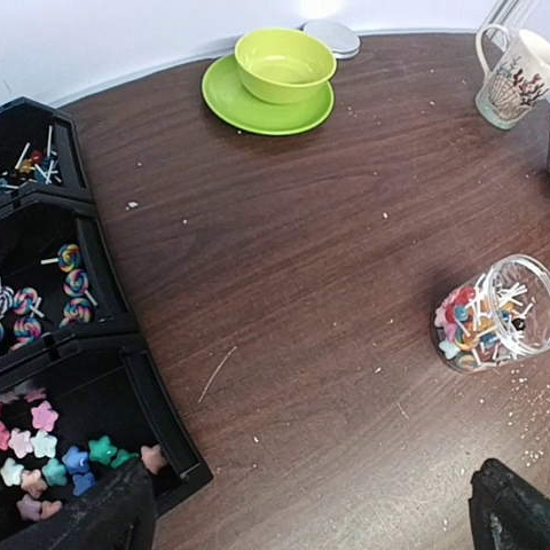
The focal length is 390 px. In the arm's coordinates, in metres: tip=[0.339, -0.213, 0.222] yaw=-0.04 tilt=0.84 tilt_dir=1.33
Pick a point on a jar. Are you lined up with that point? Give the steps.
Jar: pixel (499, 320)
Spot straight below the gripper: (254, 455)
Gap right in the picture ≈ 0.172 m
Gap up in the picture ≈ 0.097 m
Picture right, in the arm's axes = (cos(yaw), sin(yaw)) = (cos(-0.04), sin(-0.04)) = (0.999, -0.040)
Picture up, in the arm's axes = (-sin(yaw), cos(yaw)) = (0.040, 0.999)
Move = gap right · picture right + gap up · picture up = 0.172 · (0.999, -0.040) + 0.097 · (0.040, 0.999) = (0.176, 0.090) m
Target = tip + move = (0.339, -0.213) + (0.176, 0.090) = (0.515, -0.123) m
Distance to move = √(0.176² + 0.090²) = 0.198 m
Lined up (within 0.02 m)? 0.198 ≥ 0.02, so no
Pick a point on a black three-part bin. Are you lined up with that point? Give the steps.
Black three-part bin: pixel (94, 369)
Spot straight below the gripper: (254, 455)
Gap right in the picture ≈ -0.125 m
Gap up in the picture ≈ 0.053 m
Picture right, in the arm's axes = (cos(yaw), sin(yaw)) = (cos(-0.04), sin(-0.04)) = (0.999, -0.040)
Picture up, in the arm's axes = (-sin(yaw), cos(yaw)) = (0.040, 0.999)
Move = gap right · picture right + gap up · picture up = -0.125 · (0.999, -0.040) + 0.053 · (0.040, 0.999) = (-0.123, 0.058) m
Target = tip + move = (0.339, -0.213) + (-0.123, 0.058) = (0.216, -0.155) m
Distance to move = √((-0.123)² + 0.058²) = 0.136 m
Lined up (within 0.02 m)? 0.136 ≥ 0.02, so no
